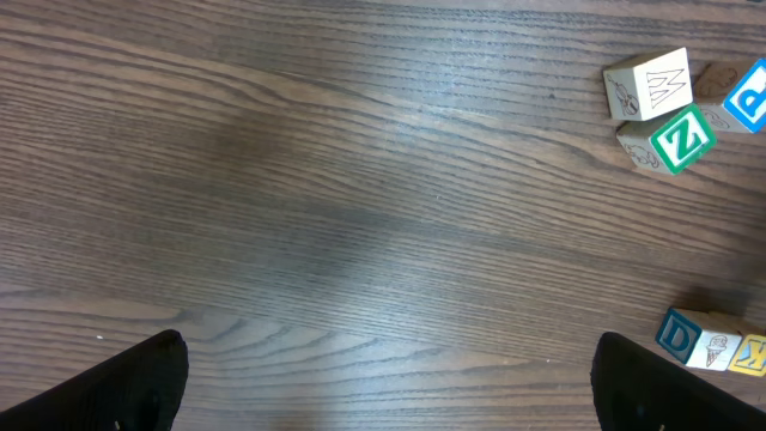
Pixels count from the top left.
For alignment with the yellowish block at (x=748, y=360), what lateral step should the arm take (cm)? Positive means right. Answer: 25.1
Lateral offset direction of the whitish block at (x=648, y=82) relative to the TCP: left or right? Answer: right
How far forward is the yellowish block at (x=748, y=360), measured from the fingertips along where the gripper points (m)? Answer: 0.124
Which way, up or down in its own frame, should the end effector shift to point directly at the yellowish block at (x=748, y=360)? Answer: down
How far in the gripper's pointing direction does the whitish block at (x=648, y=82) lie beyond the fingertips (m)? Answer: 0.147
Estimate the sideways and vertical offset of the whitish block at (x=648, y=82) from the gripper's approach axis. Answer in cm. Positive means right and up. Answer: (14.2, 4.6)
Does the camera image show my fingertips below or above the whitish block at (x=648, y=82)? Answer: below
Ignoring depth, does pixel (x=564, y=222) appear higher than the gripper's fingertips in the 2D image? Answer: yes
